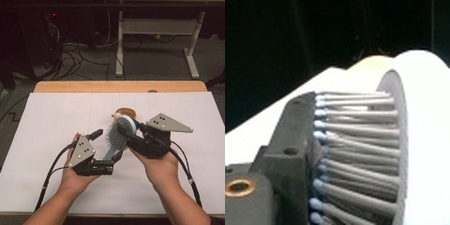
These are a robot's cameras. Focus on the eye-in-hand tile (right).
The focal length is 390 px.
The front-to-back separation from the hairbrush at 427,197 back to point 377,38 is 155.4 cm.
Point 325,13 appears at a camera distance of 155.0 cm.
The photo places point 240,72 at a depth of 133.7 cm.
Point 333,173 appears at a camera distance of 9.2 cm.
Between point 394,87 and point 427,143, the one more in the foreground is point 427,143.
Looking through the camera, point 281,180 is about 7.7 cm away.
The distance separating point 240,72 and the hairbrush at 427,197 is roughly 131.6 cm.
